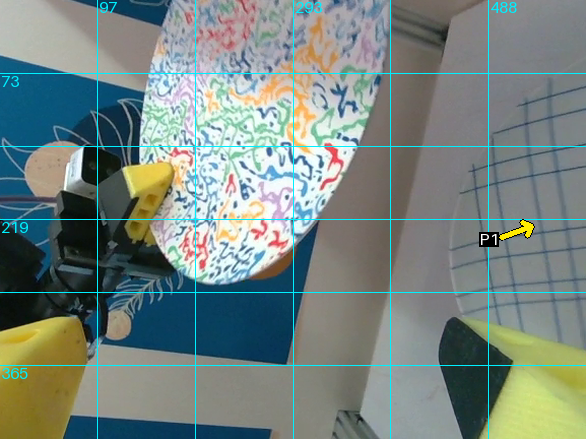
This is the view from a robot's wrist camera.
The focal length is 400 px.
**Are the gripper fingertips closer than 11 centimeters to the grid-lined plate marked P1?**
no

